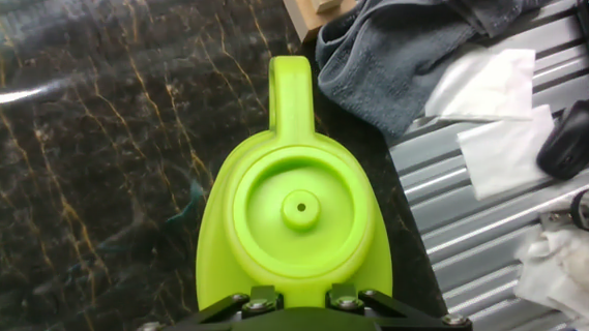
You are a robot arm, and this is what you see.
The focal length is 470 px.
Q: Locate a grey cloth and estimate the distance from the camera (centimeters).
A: [422, 42], 52.6 centimeters
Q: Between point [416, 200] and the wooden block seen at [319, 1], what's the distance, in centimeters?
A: 26.6 centimeters
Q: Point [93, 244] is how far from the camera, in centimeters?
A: 52.9 centimeters
